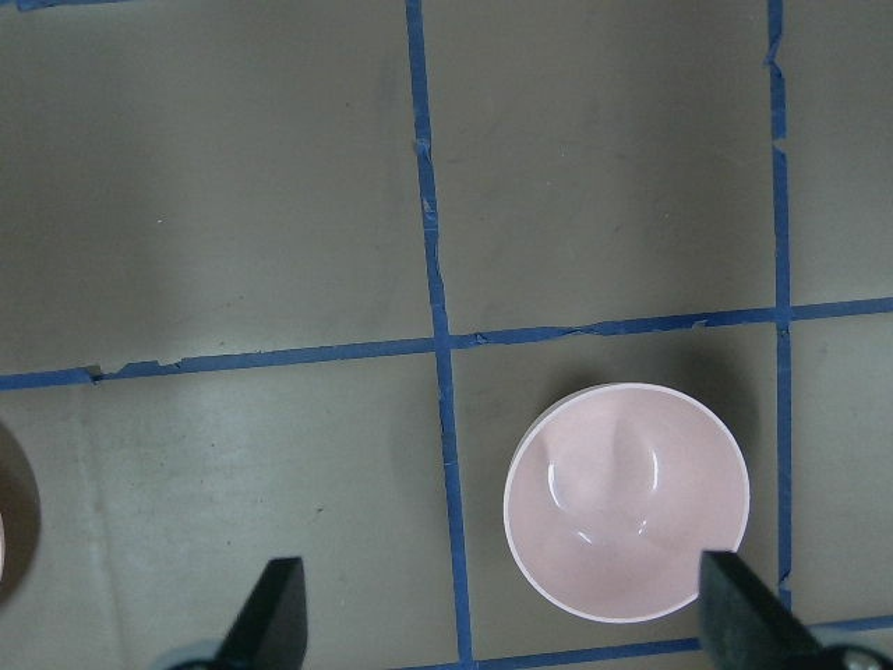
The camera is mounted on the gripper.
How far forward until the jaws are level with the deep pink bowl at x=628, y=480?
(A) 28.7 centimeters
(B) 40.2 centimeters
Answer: A
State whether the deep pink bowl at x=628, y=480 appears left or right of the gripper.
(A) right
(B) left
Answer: A
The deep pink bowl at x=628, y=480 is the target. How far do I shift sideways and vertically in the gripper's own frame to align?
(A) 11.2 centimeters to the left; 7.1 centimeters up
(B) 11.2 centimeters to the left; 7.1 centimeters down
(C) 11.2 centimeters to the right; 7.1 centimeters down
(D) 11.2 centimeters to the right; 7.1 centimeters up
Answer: C
